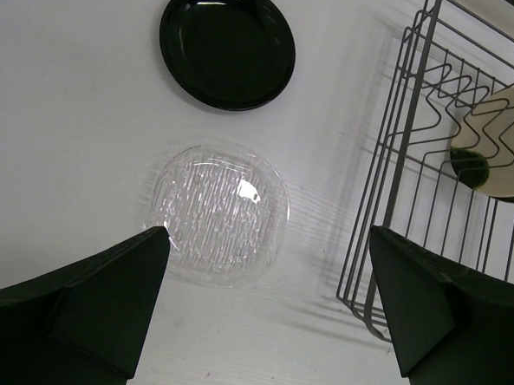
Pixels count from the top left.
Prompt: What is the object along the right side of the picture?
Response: a wire dish rack

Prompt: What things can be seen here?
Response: black plate, clear plate, wire dish rack, cream and dark item, gripper fingers

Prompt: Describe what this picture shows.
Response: A gripper is over a white surface with a dark plate, a clear ridged plate and a wire rack holding a cream and dark item.

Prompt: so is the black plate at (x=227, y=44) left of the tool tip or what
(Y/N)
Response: Y

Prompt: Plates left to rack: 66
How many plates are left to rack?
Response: 66 plates

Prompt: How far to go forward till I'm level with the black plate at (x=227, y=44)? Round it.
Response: 29 cm

